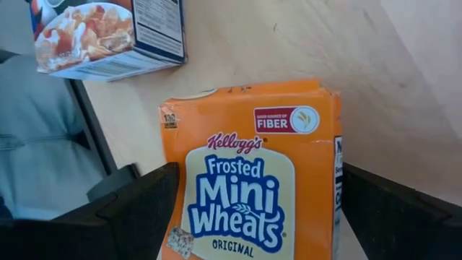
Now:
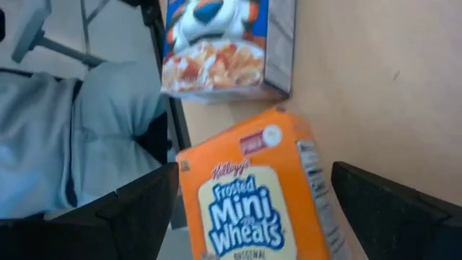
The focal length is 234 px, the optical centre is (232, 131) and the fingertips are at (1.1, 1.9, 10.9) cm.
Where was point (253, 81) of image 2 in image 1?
[125, 45]
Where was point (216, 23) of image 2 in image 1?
out of view
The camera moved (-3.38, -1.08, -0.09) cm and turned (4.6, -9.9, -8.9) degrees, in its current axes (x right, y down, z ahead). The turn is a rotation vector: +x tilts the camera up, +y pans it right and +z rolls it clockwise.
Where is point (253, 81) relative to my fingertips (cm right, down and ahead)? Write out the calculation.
In image 1: (125, 45)
Lens distortion: small
Corrected for the turn = (125, 45) rotated by (-4.6, 9.9, 8.9) degrees = (184, 59)
Parallax in x = 184 - 253 = -69 px
Pixels from centre = 184 - 232 = -48 px
Depth = (focal length * move right - pixels from centre * move ahead) / parallax = (234 * (-3.38) - (-48) * (-0.09)) / (-69) = (-790.92 - 4.32) / (-69) = -795.24 / (-69) = 11.5 cm
Right of the camera = (x - centre x) * depth / focal length = (253 - 232) * 11.5 / 234 = 1.0 cm
Down from the camera = (y - centre y) * depth / focal length = (81 - 131) * 11.5 / 234 = -2.5 cm
Offset = (right, down, depth) - fingertips = (1.0, -2.5, 11.5) - (1.1, 1.9, 10.9) = (-0.1, -4.4, 0.6) cm
Between the fingers? no
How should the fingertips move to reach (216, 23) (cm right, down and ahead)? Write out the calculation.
In image 1: out of view, so can't triangulate
Depth by eye ~ 12.9 cm
Right of the camera = (x - centre x) * depth / focal length = (216 - 232) * 12.9 / 234 = -0.9 cm
Down from the camera = (y - centre y) * depth / focal length = (23 - 131) * 12.9 / 234 = -6.0 cm
Offset = (right, down, depth) - fingertips = (-0.9, -6.0, 12.9) - (1.1, 1.9, 10.9) = (-2.0, -7.9, 2.0) cm
Between the fingers? no
